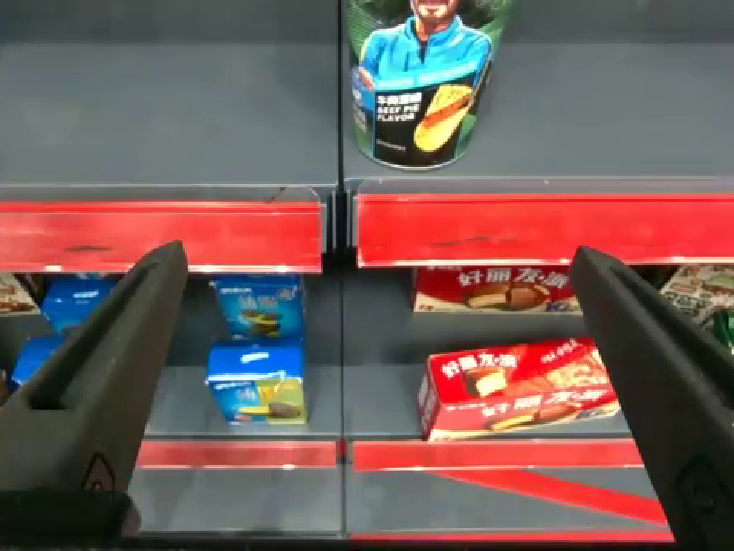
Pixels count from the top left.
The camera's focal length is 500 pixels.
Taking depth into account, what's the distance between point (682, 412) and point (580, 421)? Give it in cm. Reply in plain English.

roughly 54.5 centimeters

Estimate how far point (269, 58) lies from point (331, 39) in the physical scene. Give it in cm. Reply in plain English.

About 4.5 centimeters, straight-line.

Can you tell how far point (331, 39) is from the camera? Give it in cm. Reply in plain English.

Around 33.2 centimeters.

